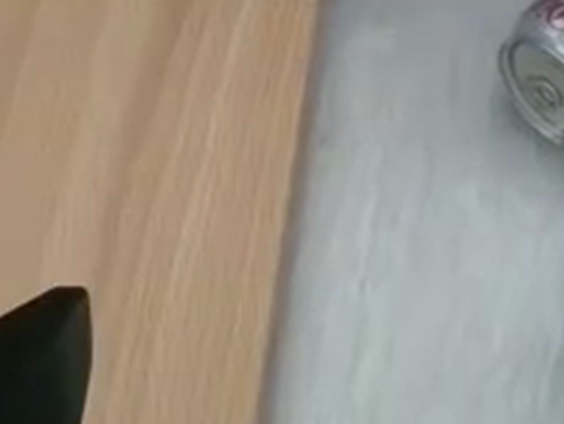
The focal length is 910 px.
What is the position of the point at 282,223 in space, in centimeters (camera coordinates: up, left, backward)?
(-0.4, 0.0, -33.9)

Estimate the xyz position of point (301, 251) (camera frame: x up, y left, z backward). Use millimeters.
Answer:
(-16, -8, -380)

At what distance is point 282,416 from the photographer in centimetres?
35.5

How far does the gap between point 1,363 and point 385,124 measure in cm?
33.0

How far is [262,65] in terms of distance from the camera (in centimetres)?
36.2

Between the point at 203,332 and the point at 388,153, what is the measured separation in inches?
4.84

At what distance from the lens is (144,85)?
0.361 metres

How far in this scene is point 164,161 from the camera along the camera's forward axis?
1.144 ft

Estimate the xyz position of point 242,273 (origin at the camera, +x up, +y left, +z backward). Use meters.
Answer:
(-0.022, 0.014, -0.332)

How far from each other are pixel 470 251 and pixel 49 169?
0.567ft

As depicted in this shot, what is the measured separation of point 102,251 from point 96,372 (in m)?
0.045

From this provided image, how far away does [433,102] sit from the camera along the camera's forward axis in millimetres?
403

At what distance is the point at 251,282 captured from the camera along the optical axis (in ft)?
1.085

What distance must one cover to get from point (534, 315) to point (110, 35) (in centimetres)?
20.6

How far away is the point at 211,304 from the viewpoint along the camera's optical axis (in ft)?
1.077

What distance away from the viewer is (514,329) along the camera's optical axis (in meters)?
0.365

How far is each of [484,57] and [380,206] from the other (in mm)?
88

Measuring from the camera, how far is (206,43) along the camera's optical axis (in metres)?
0.367
